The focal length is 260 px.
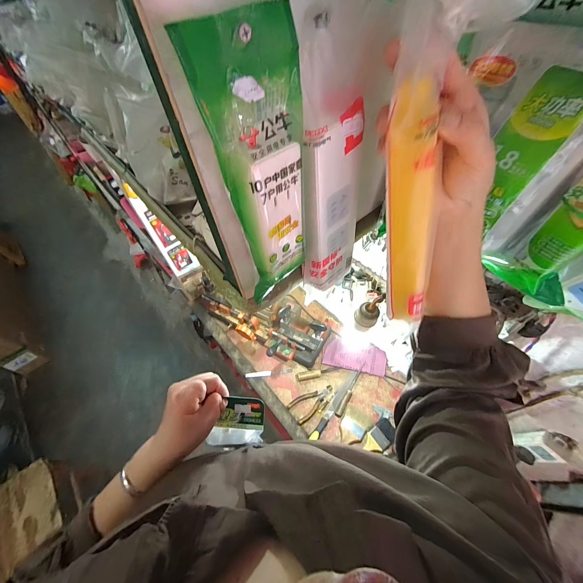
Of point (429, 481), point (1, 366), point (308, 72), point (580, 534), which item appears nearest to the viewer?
point (308, 72)

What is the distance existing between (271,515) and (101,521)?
0.223 meters

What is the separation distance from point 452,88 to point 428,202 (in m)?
0.088

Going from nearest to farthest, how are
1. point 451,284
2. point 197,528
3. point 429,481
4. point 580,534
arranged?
point 197,528 → point 429,481 → point 451,284 → point 580,534

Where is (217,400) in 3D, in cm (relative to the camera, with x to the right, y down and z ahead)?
(-9.1, 13.5, 32.6)

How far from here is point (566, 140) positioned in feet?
0.771

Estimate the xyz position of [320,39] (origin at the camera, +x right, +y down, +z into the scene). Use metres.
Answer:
(0.018, -0.156, 0.162)

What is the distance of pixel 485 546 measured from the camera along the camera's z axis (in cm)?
17.4

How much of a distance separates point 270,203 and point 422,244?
0.422 ft

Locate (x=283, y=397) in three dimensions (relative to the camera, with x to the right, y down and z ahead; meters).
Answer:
(-0.025, 0.342, 0.849)

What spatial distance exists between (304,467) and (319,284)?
19.0 cm

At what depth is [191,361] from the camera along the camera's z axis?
1.621 metres

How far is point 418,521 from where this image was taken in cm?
19.7

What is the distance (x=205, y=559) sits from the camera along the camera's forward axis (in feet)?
0.567

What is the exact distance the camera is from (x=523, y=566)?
16.3cm

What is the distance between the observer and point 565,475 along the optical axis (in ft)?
1.944

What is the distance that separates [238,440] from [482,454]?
29.3 cm

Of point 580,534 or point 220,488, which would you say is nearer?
point 220,488

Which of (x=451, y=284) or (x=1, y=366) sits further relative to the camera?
(x=1, y=366)

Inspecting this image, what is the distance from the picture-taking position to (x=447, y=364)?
304 millimetres

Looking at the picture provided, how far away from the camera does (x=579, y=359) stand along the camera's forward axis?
1.381 ft

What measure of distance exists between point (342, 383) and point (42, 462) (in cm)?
122.6

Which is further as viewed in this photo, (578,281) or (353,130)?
(578,281)
